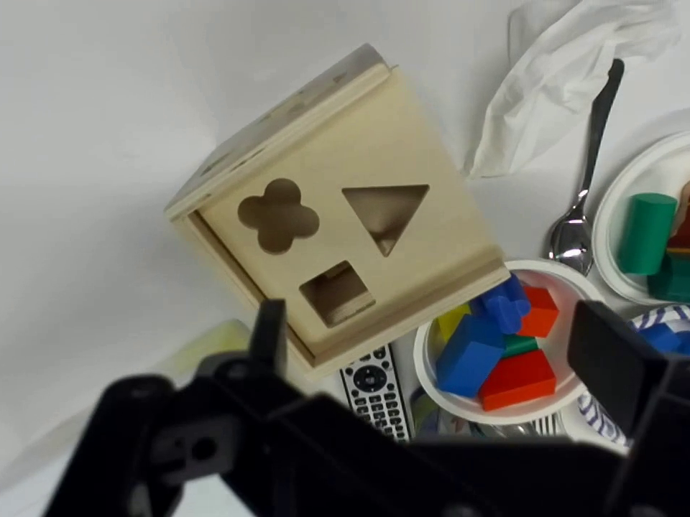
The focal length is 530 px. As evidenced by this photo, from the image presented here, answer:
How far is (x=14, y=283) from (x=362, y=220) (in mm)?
346

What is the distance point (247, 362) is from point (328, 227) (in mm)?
186

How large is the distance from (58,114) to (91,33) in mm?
68

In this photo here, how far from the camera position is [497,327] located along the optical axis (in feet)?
1.362

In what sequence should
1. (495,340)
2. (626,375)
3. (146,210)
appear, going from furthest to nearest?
(146,210) → (495,340) → (626,375)

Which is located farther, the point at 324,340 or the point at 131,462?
the point at 324,340

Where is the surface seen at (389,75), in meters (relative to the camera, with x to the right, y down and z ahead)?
(0.022, -0.091, 0.262)

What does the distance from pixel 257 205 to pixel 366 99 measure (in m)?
0.083

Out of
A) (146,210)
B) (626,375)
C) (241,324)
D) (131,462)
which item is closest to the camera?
(131,462)

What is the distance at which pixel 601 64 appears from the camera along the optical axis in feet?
1.226

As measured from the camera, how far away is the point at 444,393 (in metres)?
0.442

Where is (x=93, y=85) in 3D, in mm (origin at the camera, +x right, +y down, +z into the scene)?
(-190, -131, 394)

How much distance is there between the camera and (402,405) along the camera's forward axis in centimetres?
49.0

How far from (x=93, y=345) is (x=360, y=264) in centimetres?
31.5

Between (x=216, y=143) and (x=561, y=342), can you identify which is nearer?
(x=216, y=143)

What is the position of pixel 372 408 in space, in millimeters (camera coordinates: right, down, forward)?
(26, 140, 491)

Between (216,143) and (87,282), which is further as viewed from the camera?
(87,282)

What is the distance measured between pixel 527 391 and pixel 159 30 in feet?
1.305

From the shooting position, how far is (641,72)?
0.401 meters

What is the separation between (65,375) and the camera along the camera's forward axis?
504 millimetres

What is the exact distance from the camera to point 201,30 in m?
0.380

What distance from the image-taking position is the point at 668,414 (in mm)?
98

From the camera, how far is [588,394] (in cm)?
46.9
